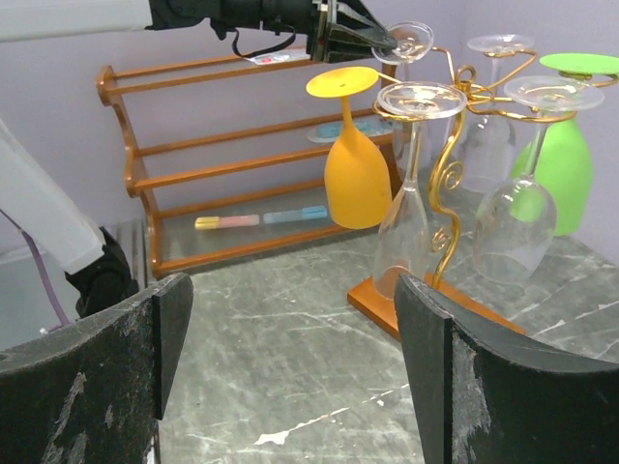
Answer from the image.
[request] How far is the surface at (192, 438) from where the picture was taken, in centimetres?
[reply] 47.6 cm
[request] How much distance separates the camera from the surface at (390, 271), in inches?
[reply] 17.2 in
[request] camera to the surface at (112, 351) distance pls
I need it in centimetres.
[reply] 8.9 cm
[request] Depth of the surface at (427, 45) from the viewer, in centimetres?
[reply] 46.1 cm
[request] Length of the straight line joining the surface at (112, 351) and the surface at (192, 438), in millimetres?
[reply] 449 mm
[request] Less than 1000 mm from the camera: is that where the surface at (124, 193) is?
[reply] yes
